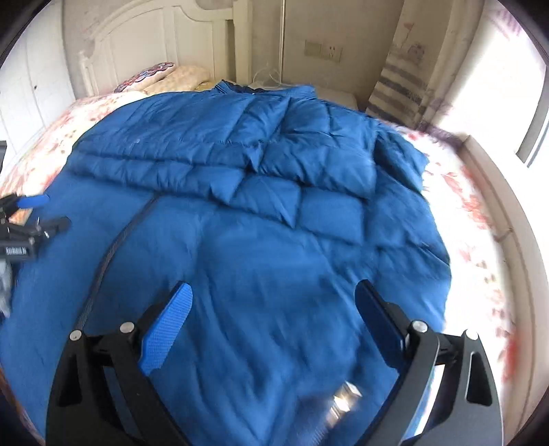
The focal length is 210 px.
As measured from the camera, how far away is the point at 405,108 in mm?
525

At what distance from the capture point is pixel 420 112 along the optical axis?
0.43 metres

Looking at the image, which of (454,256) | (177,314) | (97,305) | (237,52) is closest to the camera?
(177,314)

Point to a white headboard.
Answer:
[144,41]

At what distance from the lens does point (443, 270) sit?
0.423ft

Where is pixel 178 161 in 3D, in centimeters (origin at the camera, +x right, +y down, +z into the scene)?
(-8.8, -6.0, 17.7)

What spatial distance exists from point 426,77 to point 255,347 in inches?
30.45

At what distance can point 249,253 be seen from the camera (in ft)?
0.46

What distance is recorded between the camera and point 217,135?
18.3cm

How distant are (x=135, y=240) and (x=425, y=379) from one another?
195mm

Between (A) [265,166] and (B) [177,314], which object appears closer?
(B) [177,314]

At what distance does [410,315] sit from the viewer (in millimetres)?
113

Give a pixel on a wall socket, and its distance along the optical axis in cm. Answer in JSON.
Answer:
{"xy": [324, 50], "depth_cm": 69.0}

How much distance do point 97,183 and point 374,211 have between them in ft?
0.99

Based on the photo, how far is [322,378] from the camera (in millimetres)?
97

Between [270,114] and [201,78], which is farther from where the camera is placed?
[201,78]

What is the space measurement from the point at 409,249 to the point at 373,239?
33 millimetres

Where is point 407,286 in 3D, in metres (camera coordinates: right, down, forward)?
(0.093, 0.042, 0.125)

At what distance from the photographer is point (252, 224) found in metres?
0.15
